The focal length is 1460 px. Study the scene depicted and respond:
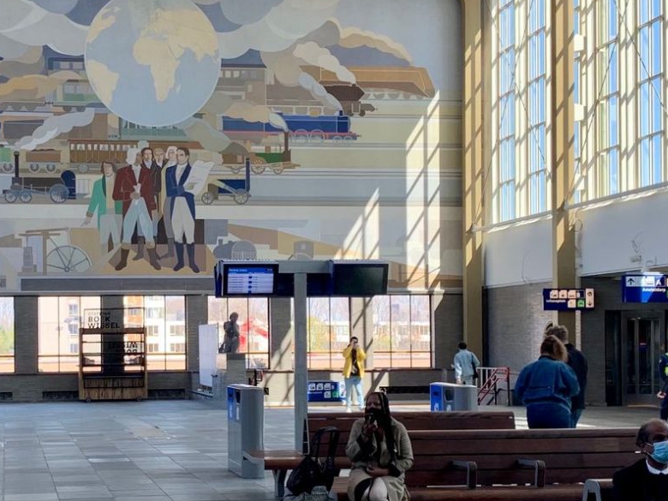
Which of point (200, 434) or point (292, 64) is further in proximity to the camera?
point (292, 64)

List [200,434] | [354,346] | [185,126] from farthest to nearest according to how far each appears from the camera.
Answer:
[185,126] → [354,346] → [200,434]

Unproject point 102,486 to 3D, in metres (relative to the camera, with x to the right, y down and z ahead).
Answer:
(-2.54, 2.59, 15.94)

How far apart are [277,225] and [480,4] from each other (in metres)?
8.34

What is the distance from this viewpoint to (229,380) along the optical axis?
111 ft

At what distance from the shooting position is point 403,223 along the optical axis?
40.4 metres

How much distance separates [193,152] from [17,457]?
19309mm

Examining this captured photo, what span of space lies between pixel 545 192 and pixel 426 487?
25915mm

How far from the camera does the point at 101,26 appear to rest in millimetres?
37826

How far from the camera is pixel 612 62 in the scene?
32.7m

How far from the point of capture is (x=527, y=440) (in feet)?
38.8

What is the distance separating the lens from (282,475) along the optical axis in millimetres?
13473

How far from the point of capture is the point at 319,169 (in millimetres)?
39541

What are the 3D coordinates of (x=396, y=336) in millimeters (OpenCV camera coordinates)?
(1712, 2384, 40784)

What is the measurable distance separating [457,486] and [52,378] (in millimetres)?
28189

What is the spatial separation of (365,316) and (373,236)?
2.25 m

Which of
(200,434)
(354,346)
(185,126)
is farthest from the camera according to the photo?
(185,126)

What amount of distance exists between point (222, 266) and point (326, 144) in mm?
24317

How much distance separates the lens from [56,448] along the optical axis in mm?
21742

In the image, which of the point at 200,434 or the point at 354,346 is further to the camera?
the point at 354,346

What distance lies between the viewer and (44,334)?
38.3 meters

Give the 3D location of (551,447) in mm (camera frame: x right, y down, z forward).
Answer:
(1727, 1570, 11918)
